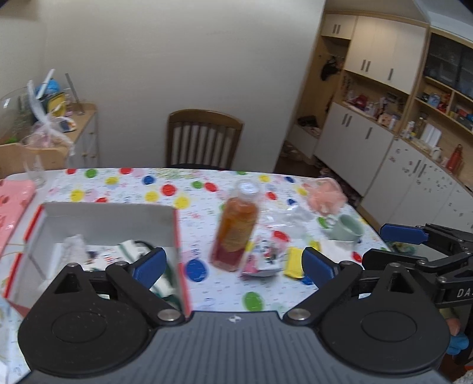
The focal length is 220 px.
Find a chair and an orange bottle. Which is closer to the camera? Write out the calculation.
Chair: pixel (204, 142), depth ≈ 132.6 cm
Orange bottle: pixel (236, 227), depth ≈ 35.6 cm
Depths: 35.6 < 132.6
Closer: orange bottle
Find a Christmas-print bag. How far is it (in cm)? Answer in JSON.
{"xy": [118, 251], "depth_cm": 32.4}
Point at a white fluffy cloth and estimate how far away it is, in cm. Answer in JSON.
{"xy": [74, 245], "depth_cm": 30.9}
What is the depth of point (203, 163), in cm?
139.6
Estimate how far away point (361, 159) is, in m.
2.10
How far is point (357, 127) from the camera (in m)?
2.11
